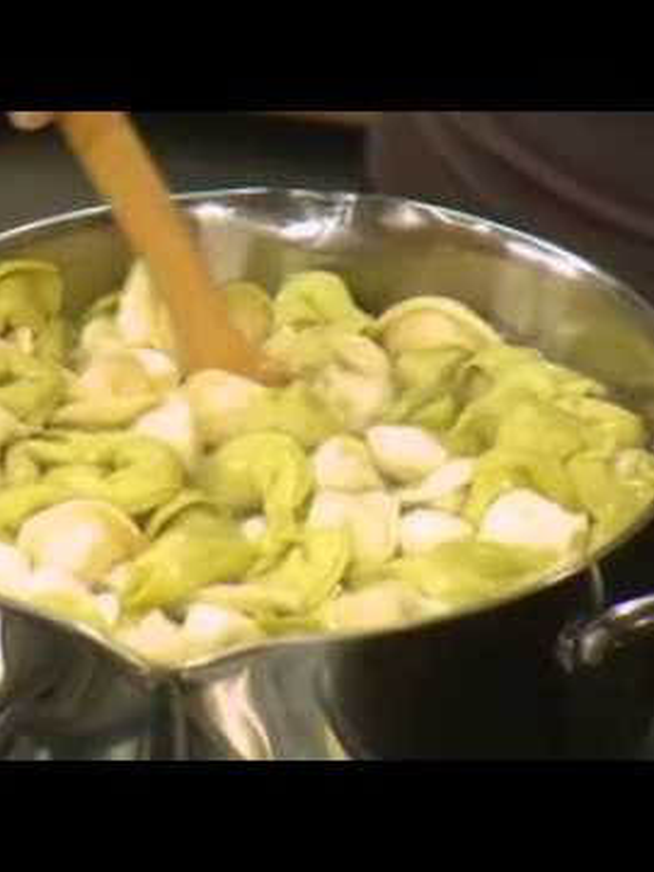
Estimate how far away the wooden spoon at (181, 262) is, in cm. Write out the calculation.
Opposite edges: (83, 111), (232, 372)
Actual span across the line of sight ≈ 11.1 cm
Span in pixels = sqrt((232 - 83)^2 + (372 - 111)^2) = 301 px
Focal length ≈ 2680 px
Distance = focal length * actual span / span in pixels = 2680 * 11.1 / 301 = 98.8 cm
